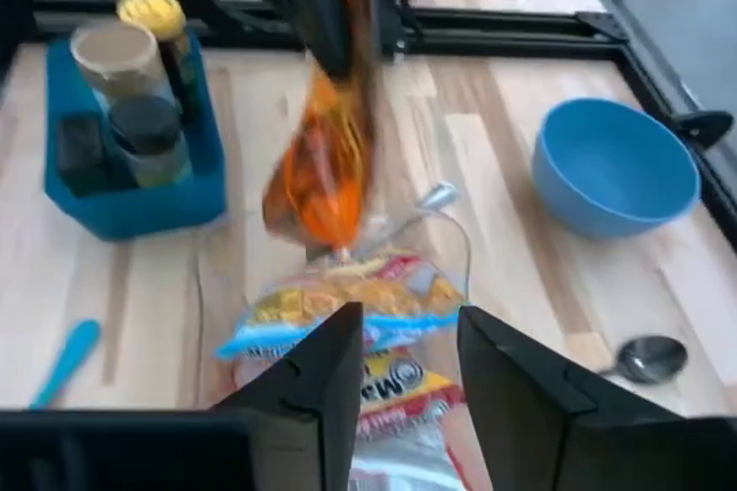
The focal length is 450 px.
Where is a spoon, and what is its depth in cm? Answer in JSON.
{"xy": [651, 356], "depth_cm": 36.0}
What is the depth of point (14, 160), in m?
0.399
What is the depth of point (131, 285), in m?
0.353
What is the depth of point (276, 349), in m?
0.239
